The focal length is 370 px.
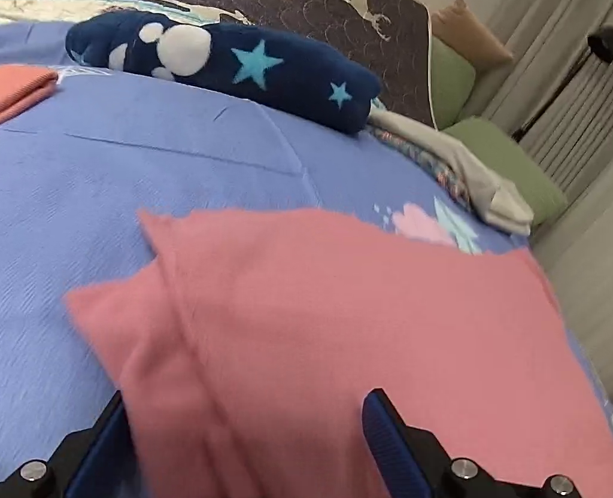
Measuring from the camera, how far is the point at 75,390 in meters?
0.091

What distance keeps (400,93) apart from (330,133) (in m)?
0.925

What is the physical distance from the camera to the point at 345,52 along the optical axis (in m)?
1.029

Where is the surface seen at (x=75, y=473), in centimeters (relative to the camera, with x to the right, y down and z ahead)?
(-5.0, 4.8, 5.8)

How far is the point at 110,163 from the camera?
179mm

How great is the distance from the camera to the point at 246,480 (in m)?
0.087

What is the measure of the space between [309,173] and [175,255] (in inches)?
6.25

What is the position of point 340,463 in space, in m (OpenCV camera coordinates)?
(0.013, 0.068, 0.104)

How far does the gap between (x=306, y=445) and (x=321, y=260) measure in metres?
0.095

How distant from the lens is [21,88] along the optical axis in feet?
0.613

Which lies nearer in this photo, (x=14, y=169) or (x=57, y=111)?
(x=14, y=169)

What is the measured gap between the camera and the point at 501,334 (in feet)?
0.759

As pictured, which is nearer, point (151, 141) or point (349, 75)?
point (151, 141)

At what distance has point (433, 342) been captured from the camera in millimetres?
182

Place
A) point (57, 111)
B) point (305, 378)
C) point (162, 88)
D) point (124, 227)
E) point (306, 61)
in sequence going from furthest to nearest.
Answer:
point (306, 61), point (162, 88), point (57, 111), point (124, 227), point (305, 378)

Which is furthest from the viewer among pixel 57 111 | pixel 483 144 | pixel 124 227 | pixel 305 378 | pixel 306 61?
pixel 483 144

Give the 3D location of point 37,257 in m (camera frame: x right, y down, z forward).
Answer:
(-0.105, 0.000, 0.118)

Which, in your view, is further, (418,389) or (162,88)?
(162,88)

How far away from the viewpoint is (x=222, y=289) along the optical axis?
0.434 feet

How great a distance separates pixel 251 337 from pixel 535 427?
0.640 ft

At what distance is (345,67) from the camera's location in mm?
366

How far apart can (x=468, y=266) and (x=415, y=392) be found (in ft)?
0.544

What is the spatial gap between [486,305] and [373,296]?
0.123 m
